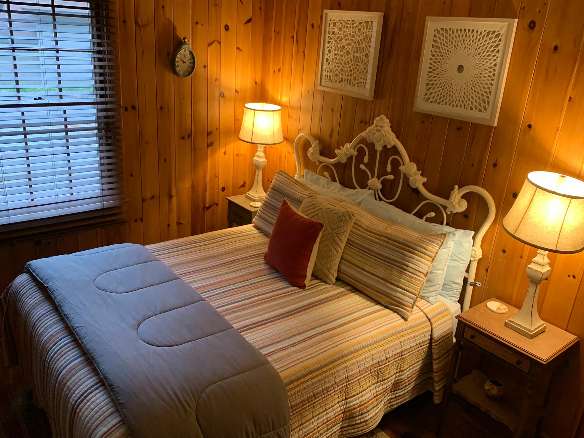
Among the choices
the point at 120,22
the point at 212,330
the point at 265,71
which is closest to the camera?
the point at 212,330

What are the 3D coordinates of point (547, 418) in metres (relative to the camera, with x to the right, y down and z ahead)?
(1.27, 0.99, 2.45)

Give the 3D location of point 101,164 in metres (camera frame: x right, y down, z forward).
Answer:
(-1.30, -0.37, 3.33)

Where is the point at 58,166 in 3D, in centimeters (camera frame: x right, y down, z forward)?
(-151, -34, 316)

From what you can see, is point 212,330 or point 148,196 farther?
point 148,196

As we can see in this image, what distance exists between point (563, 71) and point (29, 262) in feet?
9.07

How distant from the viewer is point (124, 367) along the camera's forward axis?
71.1 inches

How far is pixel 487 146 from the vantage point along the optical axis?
8.25 ft

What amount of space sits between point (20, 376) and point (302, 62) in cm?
263

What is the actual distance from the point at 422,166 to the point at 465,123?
14.0 inches

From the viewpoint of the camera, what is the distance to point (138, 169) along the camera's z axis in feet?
11.6

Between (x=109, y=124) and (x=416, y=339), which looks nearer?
(x=416, y=339)

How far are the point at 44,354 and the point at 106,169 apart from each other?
1.64m

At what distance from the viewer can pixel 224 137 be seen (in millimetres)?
3951

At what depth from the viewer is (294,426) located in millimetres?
1976

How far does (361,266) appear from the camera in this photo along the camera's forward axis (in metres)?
2.61

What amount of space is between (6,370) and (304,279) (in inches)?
64.3

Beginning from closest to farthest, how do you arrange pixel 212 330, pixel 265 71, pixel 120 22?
1. pixel 212 330
2. pixel 120 22
3. pixel 265 71

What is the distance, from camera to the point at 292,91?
3.67 meters

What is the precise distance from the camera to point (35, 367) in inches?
84.1

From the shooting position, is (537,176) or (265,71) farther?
(265,71)

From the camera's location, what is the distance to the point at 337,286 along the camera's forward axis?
2.66 m

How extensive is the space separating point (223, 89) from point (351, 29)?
1177 mm
